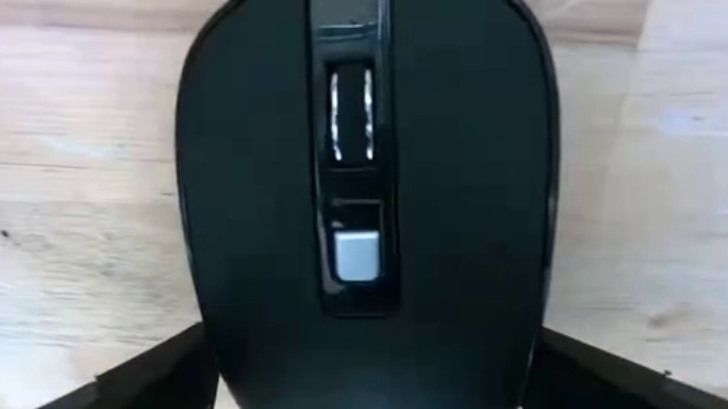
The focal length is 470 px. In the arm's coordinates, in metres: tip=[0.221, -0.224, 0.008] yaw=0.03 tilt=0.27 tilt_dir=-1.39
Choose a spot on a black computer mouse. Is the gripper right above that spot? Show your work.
Black computer mouse: at (364, 171)
Going straight down, the gripper lands at: (368, 346)
Error right in the picture ≈ -0.004 m
Error up in the picture ≈ 0.047 m
Picture right, in the arm's axes = (cos(yaw), sin(yaw)) = (cos(0.03), sin(0.03)) = (1.000, 0.030)
Picture up, in the arm's axes = (-sin(yaw), cos(yaw)) = (-0.030, 1.000)
Move = error right × picture right + error up × picture up = -0.004 × (1.000, 0.030) + 0.047 × (-0.030, 1.000) = (-0.005, 0.047) m
Goal = tip + move = (0.221, -0.224) + (-0.005, 0.047) = (0.216, -0.177) m
Distance to move = √((-0.005)² + 0.047²) = 0.047 m
Lined up (within 0.02 m)? 0.047 ≥ 0.02, so no
